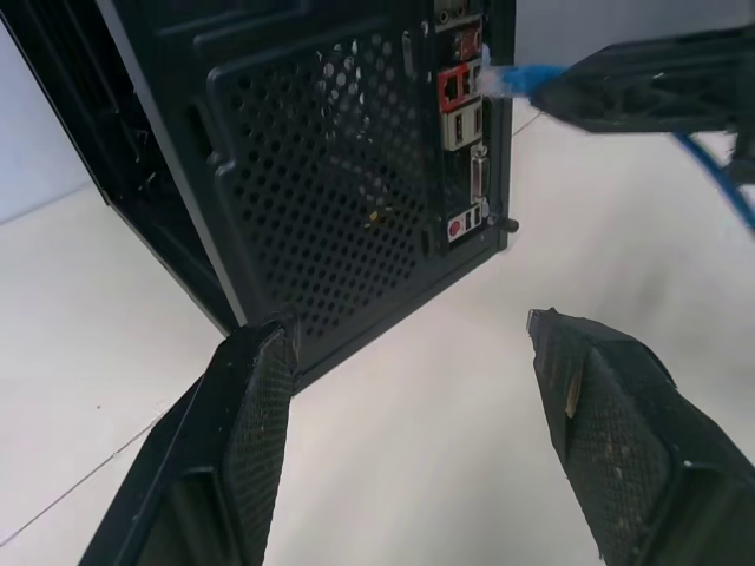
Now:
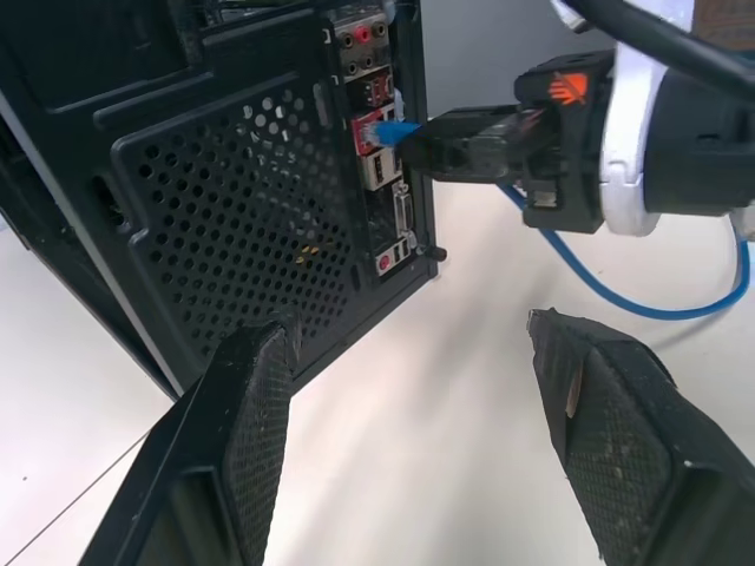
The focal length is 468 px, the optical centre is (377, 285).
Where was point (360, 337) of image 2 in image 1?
[424, 303]
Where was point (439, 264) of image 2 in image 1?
[509, 236]
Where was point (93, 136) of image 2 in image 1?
[192, 62]
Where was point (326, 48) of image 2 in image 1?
out of view
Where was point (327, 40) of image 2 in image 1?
out of view
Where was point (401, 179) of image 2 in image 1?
[480, 142]
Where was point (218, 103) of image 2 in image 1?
[311, 40]
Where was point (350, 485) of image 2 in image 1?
[409, 443]
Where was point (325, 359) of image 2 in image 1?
[388, 320]
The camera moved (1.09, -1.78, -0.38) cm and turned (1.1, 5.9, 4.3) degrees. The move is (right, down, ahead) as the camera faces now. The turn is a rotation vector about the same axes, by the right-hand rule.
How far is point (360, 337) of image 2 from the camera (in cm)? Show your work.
Same point in image 1: (424, 303)
Lens distortion: small
Without the rotation = (424, 303) rotated by (-1.1, -5.9, -4.3) degrees = (377, 310)
Parallax in y = 310 − 337 = -27 px
Pixels from centre = 310 − 285 = 25 px
Depth = (focal length × move down − pixels from centre × move ahead) ÷ parallax = (468 × (-1.78) − 25 × (-0.38)) ÷ (-27) = (-833.04 − (-9.5)) ÷ (-27) = -823.54 ÷ (-27) = 30.5 cm
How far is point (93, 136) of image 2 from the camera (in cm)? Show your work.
Same point in image 1: (192, 62)
Lens distortion: small
Without the rotation = (192, 62) rotated by (-1.1, -5.9, -4.3) degrees = (119, 79)
Parallax in y = 79 − 136 = -57 px
Pixels from centre = 79 − 285 = -206 px
Depth = (focal length × move down − pixels from centre × move ahead) ÷ parallax = (468 × (-1.78) − (-206) × (-0.38)) ÷ (-57) = (-833.04 − 78.28) ÷ (-57) = -911.32 ÷ (-57) = 16.0 cm
